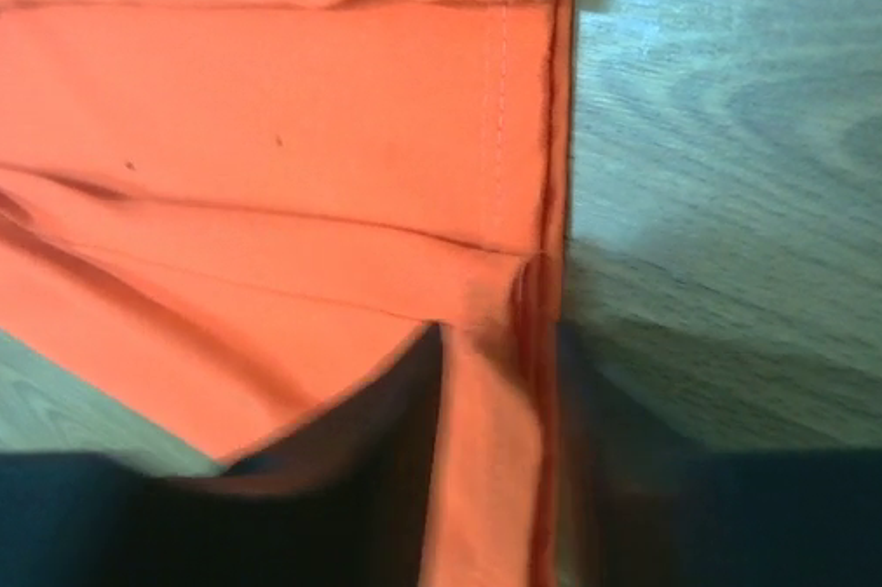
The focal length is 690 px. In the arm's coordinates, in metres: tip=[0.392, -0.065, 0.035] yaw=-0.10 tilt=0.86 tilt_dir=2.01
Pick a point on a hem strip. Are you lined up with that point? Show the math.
Hem strip: pixel (494, 432)
Spot straight below the gripper: (523, 324)
Gap right in the image ≈ -0.009 m
Gap up in the image ≈ -0.028 m
Image right, in the arm's axes = (cos(yaw), sin(yaw)) = (cos(-0.10), sin(-0.10)) = (0.995, -0.100)
Image up, in the arm's axes = (-sin(yaw), cos(yaw)) = (0.100, 0.995)
Move = gap right × image right + gap up × image up = -0.009 × (0.995, -0.100) + (-0.028) × (0.100, 0.995) = (-0.012, -0.027) m
Target = tip + move = (0.392, -0.065) + (-0.012, -0.027) = (0.380, -0.092) m
Distance to move = √((-0.012)² + (-0.027)²) = 0.030 m
Lined up (within 0.02 m)? 0.030 ≥ 0.02, so no
